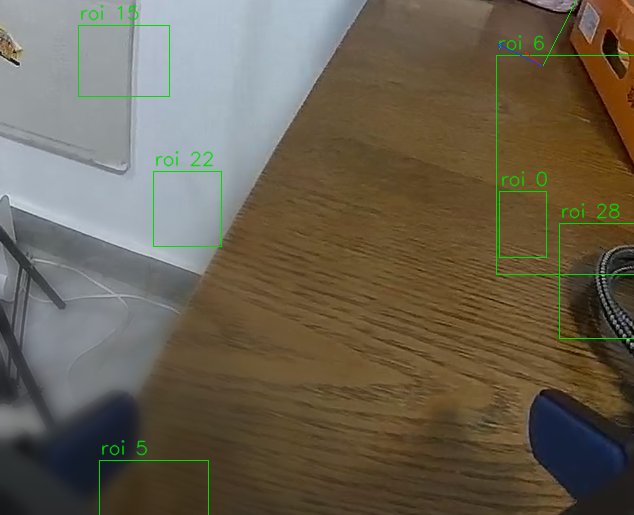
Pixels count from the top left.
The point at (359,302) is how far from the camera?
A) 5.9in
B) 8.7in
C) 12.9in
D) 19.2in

B

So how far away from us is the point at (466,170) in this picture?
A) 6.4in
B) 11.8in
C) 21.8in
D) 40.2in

B

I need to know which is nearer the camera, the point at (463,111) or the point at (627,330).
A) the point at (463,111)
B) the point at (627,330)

B

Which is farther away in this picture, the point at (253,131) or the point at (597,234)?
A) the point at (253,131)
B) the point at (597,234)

A

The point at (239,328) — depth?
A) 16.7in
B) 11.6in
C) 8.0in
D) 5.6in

C

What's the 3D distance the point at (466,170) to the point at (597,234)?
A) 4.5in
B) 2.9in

B

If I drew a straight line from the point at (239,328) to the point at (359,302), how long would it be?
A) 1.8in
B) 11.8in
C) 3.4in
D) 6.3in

A

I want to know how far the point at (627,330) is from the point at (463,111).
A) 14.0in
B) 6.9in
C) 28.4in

B

